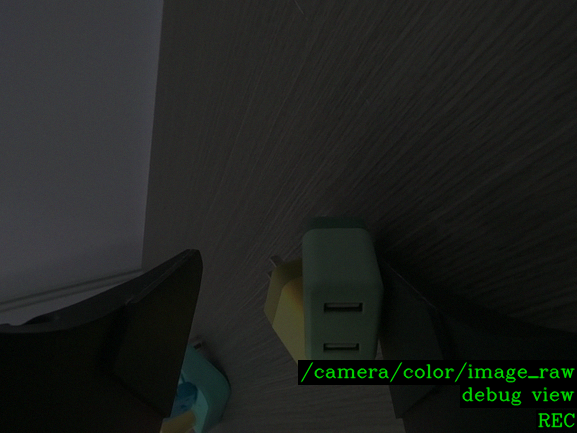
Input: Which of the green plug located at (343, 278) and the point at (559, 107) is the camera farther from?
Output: the green plug located at (343, 278)
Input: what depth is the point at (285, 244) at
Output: ~8.6 in
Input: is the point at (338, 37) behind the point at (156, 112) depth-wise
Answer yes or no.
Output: no
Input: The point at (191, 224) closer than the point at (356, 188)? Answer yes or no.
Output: no
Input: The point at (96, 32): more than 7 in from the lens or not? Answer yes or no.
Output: yes
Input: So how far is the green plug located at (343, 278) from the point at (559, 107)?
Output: ~2.8 in
